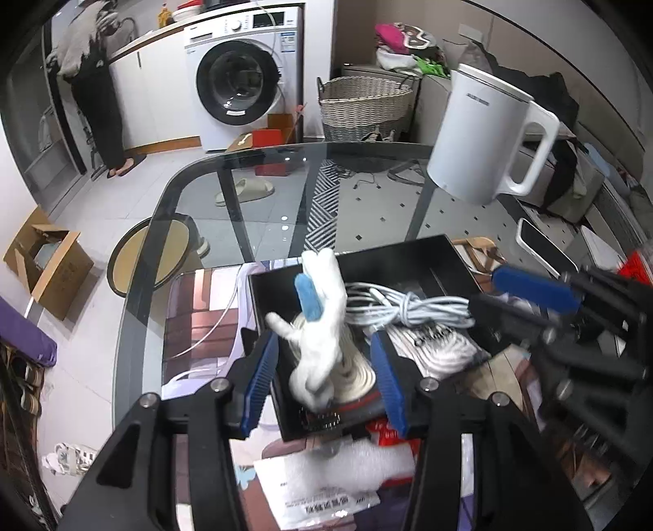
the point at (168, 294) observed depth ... 26.6cm
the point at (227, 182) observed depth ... 43.8cm
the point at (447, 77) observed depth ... 100.0cm
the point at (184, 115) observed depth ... 115.7cm
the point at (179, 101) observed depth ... 106.9cm
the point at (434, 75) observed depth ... 98.4cm
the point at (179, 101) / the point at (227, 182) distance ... 127.5cm
